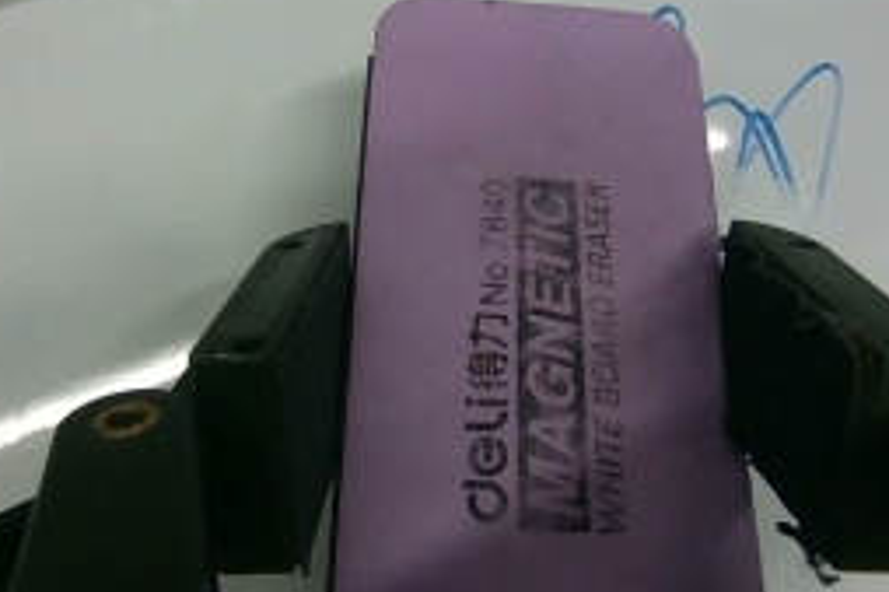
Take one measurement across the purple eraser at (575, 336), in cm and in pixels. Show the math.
Real size ~ 4.3 cm
Edges: (355, 336), (719, 336)
Size in the image = 719 - 355 = 364 px
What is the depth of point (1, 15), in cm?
14.7
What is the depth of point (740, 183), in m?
0.142
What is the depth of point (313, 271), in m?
0.083
